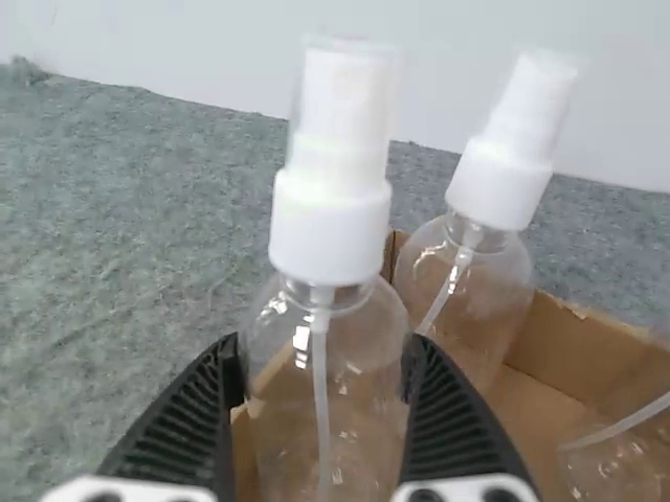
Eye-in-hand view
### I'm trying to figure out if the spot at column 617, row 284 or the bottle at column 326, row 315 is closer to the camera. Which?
bottle at column 326, row 315

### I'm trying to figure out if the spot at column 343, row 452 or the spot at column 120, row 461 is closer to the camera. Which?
spot at column 120, row 461

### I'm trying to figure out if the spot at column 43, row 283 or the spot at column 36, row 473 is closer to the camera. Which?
spot at column 36, row 473

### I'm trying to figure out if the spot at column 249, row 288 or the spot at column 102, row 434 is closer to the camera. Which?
spot at column 102, row 434

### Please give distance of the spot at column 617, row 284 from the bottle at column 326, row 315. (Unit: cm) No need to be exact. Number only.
24

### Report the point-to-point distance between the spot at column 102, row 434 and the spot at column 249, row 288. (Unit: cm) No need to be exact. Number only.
9

